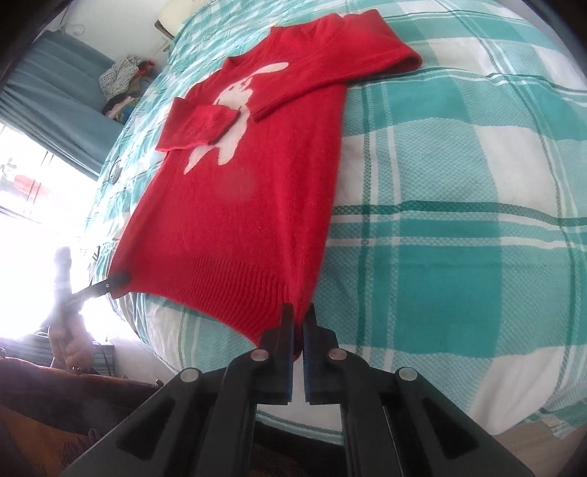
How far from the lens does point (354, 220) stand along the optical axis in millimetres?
148

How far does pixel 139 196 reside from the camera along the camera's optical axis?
386mm

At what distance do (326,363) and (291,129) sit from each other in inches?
7.60

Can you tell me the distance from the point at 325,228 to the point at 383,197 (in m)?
0.046

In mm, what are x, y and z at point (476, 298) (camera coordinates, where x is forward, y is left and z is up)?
(101, -107, -28)

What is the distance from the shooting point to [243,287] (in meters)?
0.159

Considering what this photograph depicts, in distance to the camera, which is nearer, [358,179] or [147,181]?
[358,179]

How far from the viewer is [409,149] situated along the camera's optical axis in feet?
0.454

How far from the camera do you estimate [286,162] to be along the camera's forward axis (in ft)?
0.576

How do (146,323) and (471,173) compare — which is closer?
(471,173)

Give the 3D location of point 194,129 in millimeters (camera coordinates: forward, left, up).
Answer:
(311, 172, 206)

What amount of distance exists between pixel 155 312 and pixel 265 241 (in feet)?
0.593

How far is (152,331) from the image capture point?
8.98 inches

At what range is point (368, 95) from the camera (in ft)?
0.571

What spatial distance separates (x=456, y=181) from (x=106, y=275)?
58.9 cm

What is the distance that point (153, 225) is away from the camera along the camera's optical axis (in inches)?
10.69

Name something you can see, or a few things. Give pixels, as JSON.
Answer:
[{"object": "bright window", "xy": [32, 205]}, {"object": "blue curtain", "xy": [62, 95]}]

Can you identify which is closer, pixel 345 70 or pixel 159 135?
pixel 345 70
